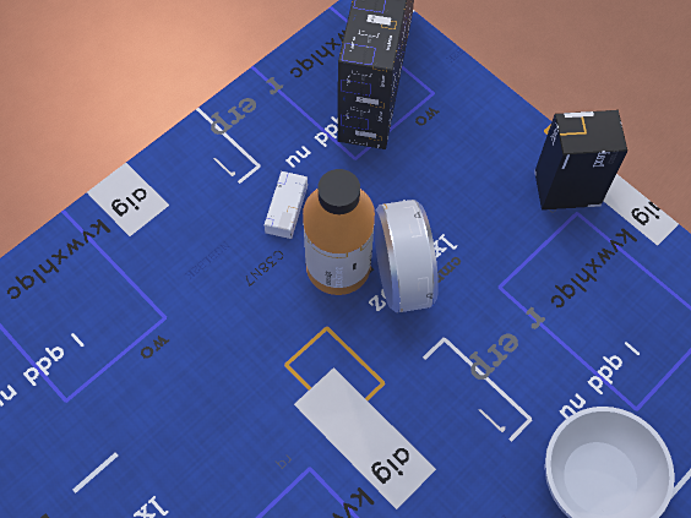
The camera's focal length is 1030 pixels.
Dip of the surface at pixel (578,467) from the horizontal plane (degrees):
0
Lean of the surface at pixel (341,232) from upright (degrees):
27
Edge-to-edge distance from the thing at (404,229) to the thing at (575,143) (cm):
11
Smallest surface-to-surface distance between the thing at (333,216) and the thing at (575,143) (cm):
15
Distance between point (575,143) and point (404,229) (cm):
15
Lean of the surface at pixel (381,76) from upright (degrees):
0
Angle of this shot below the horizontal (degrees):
65
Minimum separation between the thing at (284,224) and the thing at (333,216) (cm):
2
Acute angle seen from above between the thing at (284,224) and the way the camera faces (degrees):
13
